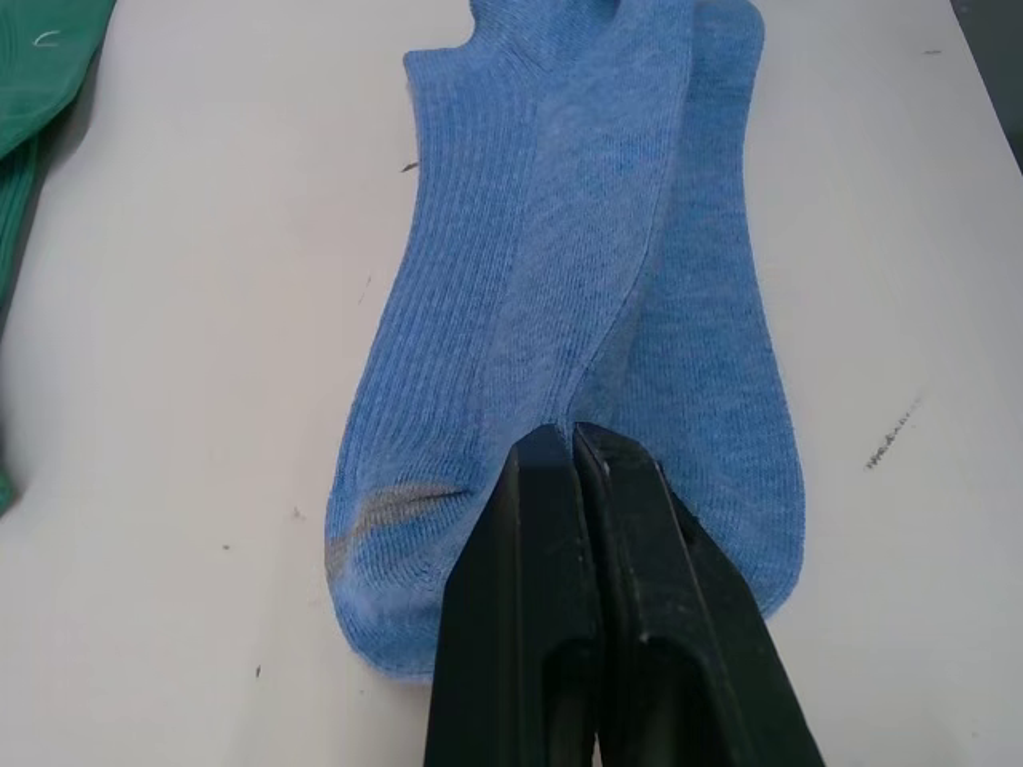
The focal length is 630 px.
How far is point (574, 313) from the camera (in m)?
0.13
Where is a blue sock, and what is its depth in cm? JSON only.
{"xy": [700, 395], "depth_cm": 12.2}
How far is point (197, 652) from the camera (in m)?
0.13
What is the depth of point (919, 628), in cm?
10.6
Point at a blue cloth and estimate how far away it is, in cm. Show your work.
Pixel: (534, 312)
Edge pixels: (372, 346), (759, 311)
Apparent size = √((759 − 372)² + (346 − 311)²) = 389 px
Real size ≈ 8.3 cm
Depth = focal length × real size ÷ apparent size = 630 × 8.3 ÷ 389 = 13.4 cm
